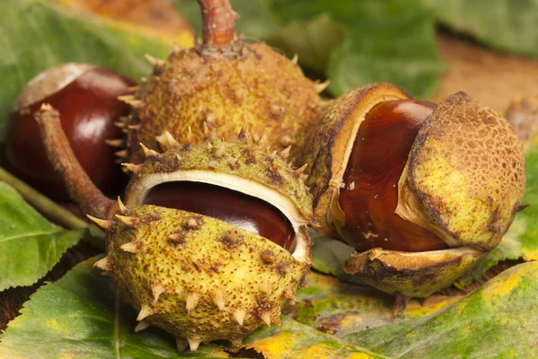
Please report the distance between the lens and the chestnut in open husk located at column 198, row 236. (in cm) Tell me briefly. The chestnut in open husk located at column 198, row 236 sits about 22.1 centimetres away.
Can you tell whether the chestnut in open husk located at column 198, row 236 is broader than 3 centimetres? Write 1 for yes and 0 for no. 1
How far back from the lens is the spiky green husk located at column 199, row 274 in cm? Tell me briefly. Maybe 21.9 centimetres.
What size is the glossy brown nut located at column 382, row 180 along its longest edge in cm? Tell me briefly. About 3.4 centimetres, I think.
